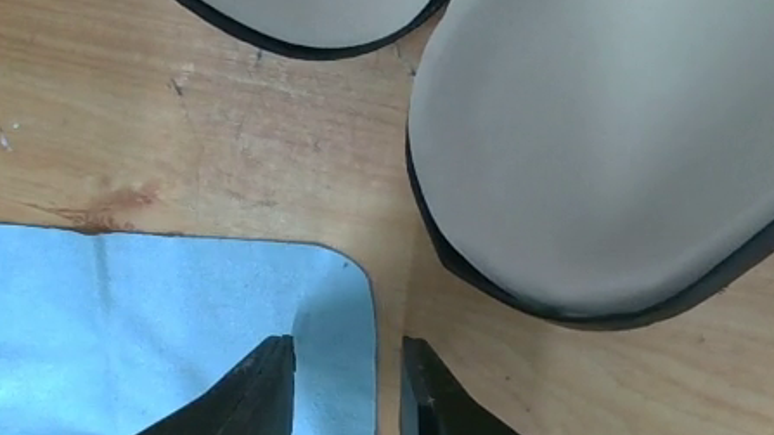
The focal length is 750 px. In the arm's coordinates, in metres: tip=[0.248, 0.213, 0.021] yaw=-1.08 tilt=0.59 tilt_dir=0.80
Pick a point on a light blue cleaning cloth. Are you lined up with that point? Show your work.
Light blue cleaning cloth: at (26, 337)
Where the gripper would land: (349, 347)
Gap right in the picture ~ -0.075 m
Gap up in the picture ~ -0.004 m
Picture right, in the arm's axes = (cos(yaw), sin(yaw)) = (cos(-1.08), sin(-1.08)) = (0.471, -0.882)
Picture up, in the arm's axes = (-sin(yaw), cos(yaw)) = (0.882, 0.471)
Move = gap right * picture right + gap up * picture up = -0.075 * (0.471, -0.882) + (-0.004) * (0.882, 0.471) = (-0.039, 0.064) m
Goal = tip + move = (0.248, 0.213) + (-0.039, 0.064) = (0.209, 0.277) m
Length of the move = sqrt((-0.039)**2 + 0.064**2) = 0.075 m
Lined up (within 0.02 m)? 0.075 >= 0.02, so no
